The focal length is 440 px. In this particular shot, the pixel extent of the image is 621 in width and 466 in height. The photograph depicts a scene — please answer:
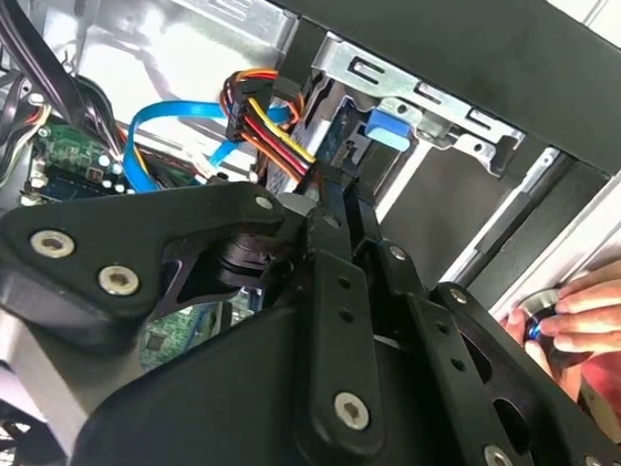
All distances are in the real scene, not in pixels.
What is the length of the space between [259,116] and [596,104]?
0.116 meters

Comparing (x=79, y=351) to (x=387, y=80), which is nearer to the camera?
(x=79, y=351)

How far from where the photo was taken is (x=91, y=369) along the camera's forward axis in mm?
65

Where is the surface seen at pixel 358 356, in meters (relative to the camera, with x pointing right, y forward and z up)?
(0.008, 0.073, -0.020)

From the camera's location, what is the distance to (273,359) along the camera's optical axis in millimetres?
74

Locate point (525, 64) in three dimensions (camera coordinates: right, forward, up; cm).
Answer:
(6.9, 13.9, 5.4)

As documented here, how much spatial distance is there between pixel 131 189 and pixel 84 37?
4.54 inches

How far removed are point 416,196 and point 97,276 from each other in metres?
0.242

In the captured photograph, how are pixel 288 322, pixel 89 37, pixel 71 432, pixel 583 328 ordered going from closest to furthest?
pixel 71 432 → pixel 288 322 → pixel 89 37 → pixel 583 328

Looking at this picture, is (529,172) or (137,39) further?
(137,39)

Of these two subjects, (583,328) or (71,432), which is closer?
(71,432)

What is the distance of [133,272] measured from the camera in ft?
0.235

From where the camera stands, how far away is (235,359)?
71mm

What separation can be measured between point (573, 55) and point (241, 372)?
0.464 feet

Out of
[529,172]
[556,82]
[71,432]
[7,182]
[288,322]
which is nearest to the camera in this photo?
[71,432]

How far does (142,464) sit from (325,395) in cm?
2.5

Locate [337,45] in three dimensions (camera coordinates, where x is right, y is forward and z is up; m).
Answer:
(0.008, 0.137, 0.059)

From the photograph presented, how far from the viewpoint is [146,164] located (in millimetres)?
268

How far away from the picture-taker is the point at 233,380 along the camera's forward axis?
6.7 centimetres

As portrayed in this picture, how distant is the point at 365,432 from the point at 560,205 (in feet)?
0.479

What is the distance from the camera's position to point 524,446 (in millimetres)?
89

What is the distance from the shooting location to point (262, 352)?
0.244 feet

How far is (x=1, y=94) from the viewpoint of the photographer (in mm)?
225
